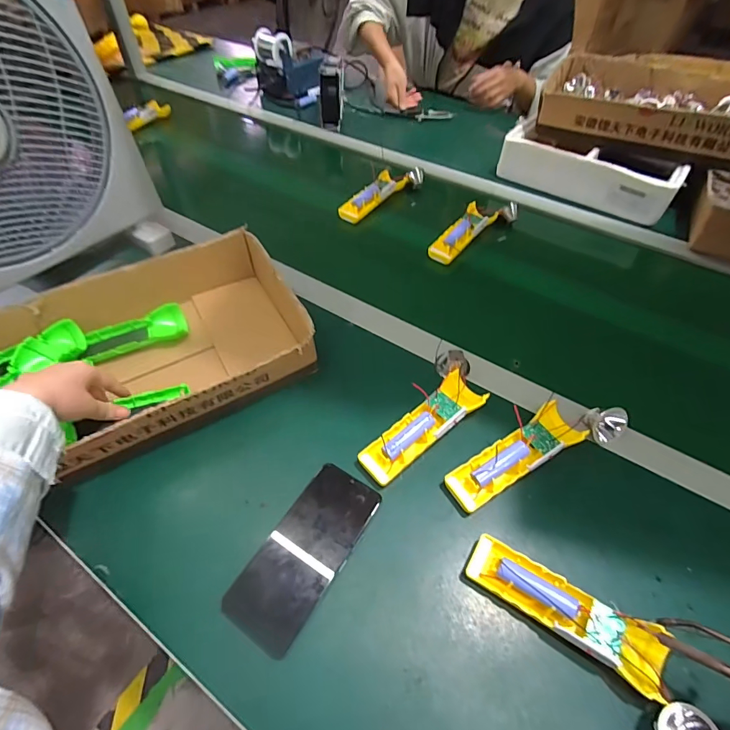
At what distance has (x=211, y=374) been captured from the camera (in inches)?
20.33

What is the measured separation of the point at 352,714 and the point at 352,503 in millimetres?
164

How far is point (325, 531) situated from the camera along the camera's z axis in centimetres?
39.9

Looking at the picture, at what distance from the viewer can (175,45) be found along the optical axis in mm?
1359

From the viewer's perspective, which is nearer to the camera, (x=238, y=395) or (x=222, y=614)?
(x=222, y=614)

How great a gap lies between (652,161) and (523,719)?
95.3 cm

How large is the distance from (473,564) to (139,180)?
689 millimetres

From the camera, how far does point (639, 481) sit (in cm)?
41.9

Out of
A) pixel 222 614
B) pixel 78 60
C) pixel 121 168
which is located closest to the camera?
pixel 222 614

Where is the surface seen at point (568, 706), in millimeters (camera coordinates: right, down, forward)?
(160, 267, 322)

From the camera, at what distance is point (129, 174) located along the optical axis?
2.003 feet

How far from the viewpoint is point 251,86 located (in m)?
1.126

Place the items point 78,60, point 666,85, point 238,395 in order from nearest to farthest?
point 238,395
point 78,60
point 666,85

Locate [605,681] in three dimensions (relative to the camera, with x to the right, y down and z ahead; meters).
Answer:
(0.196, 0.258, 0.334)

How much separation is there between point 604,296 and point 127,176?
90.6cm

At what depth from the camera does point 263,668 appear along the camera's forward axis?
1.104 ft

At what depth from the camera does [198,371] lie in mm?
517

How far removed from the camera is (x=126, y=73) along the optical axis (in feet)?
3.930

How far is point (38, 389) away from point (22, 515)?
106 millimetres

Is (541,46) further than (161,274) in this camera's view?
Yes

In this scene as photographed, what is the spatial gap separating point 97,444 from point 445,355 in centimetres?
38.7

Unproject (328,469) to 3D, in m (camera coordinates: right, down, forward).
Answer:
(-0.039, 0.111, 0.437)

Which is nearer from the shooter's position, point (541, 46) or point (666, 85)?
point (666, 85)
